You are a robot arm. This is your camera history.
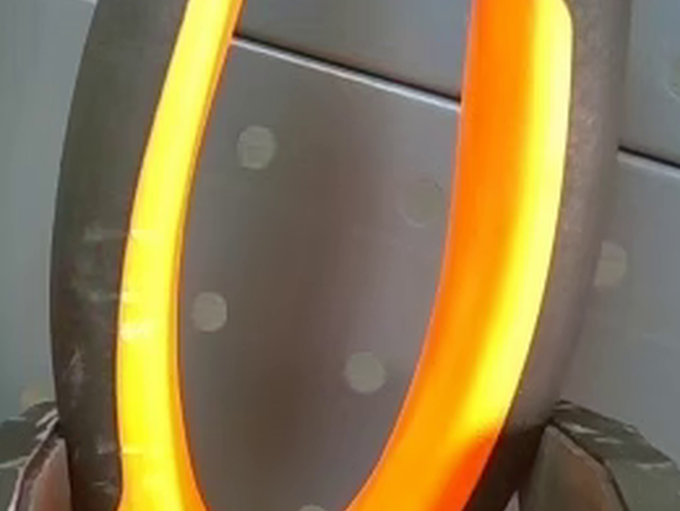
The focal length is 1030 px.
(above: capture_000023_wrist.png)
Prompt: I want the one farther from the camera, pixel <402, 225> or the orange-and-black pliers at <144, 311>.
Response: pixel <402, 225>

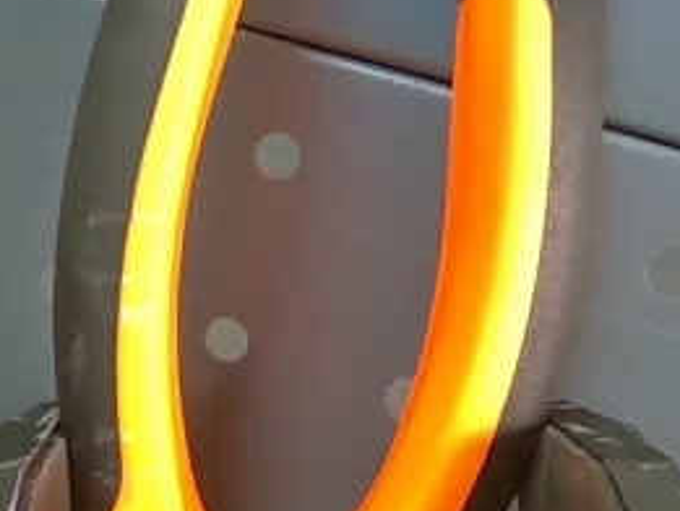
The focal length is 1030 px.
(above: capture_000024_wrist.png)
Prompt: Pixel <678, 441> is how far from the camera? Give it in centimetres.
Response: 13.0 cm

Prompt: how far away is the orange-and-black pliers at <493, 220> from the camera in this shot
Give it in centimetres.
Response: 11.8 cm

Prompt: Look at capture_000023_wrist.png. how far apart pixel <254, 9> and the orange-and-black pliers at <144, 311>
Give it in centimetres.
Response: 5.9 cm

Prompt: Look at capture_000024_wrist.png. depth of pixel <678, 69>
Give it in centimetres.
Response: 12.7 cm

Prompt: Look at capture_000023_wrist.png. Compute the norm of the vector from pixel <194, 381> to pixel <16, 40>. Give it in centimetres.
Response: 6.1 cm

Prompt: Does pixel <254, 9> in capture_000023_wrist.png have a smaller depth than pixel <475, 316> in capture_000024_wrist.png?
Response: nope

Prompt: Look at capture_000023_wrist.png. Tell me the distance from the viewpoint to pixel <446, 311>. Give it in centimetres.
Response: 12.1 cm

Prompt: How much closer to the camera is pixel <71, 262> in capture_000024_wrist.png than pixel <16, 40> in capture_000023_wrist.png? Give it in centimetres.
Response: 5.1 cm

